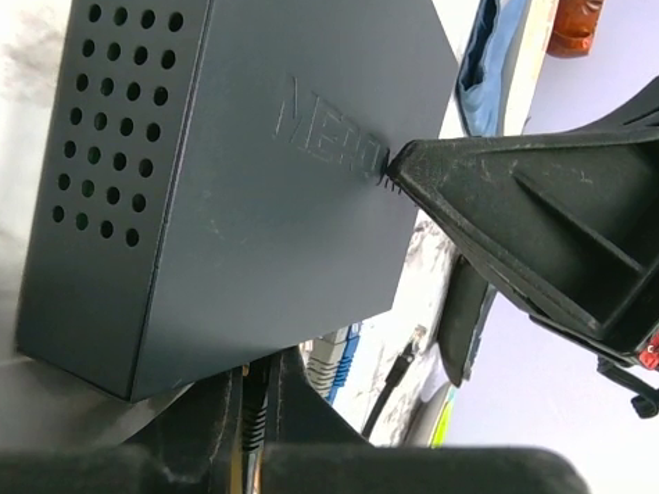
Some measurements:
> Calculate the distance from point column 414, row 249 to point column 282, row 228. Report lengths in millimeters. Return JSON.
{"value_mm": 259}
> How far is point column 573, row 310 located from point column 343, row 247? Report lengths in millimeters. Return JSON.
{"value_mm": 75}
> What's the length of the vector from point column 257, row 337 to point column 160, row 448? Report lengths in millimeters. Return JSON.
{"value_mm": 40}
> Estimate the distance between the camera and point column 282, row 228. Report lengths in millimeters. Return JSON.
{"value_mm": 108}
> How far away from the viewer does point column 343, row 247 sit? Report lengths in millimeters. Return JSON.
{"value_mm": 145}
> What distance separates point column 573, row 310 from the camera? Report lengths in millimeters. Return JSON.
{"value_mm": 166}
> Estimate how far from the lens point column 257, row 337 is. Report lengths in millimeters. Return JSON.
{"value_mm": 111}
> If I'm looking through this camera, how far away is point column 160, row 448? Report lengths in millimeters. Return JSON.
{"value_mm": 73}
